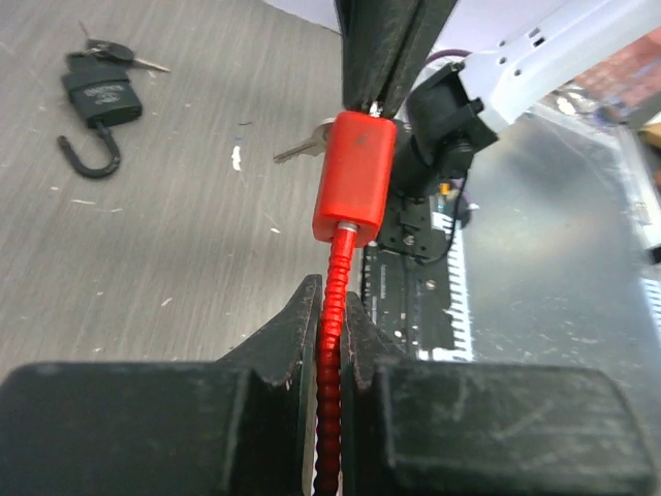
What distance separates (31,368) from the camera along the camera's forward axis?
0.114 ft

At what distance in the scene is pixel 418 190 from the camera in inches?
18.18

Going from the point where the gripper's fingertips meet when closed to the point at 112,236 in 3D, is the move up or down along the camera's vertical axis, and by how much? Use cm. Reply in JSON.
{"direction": "up", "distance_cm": 2.9}

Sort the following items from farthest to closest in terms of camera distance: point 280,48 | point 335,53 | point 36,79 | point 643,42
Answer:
point 643,42 > point 335,53 > point 280,48 > point 36,79

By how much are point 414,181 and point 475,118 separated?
0.106 m

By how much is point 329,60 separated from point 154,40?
0.226m

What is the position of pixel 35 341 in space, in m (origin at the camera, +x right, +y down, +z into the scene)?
(-0.216, 0.067, 0.293)

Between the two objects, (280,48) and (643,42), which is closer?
(280,48)

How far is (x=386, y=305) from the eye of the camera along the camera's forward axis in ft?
1.383

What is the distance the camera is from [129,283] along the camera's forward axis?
0.335 meters

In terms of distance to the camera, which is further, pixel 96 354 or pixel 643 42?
pixel 643 42

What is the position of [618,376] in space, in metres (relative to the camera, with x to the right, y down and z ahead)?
(0.361, 0.159, 0.504)

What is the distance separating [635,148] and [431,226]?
614 mm

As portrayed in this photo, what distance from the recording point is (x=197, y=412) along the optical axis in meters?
0.035

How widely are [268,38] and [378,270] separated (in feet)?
1.120

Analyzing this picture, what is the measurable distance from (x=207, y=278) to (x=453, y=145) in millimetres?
260

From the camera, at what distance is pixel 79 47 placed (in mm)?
414

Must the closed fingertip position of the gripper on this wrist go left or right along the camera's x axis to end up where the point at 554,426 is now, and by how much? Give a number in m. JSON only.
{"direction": "right", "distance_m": 0.020}

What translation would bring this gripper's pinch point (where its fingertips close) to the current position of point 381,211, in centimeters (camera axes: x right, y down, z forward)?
(1.6, -2.7, -4.1)

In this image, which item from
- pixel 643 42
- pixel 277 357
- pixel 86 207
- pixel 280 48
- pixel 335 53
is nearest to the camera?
pixel 277 357

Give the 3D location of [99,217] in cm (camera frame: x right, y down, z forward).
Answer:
(-20.0, -2.8, 34.9)

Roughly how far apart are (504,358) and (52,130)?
50.9cm

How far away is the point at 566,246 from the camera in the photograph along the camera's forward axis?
0.579 meters

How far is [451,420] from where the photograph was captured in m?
0.032

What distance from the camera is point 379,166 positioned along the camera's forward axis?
0.108 meters

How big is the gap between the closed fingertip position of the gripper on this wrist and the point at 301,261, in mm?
258

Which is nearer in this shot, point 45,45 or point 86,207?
point 86,207
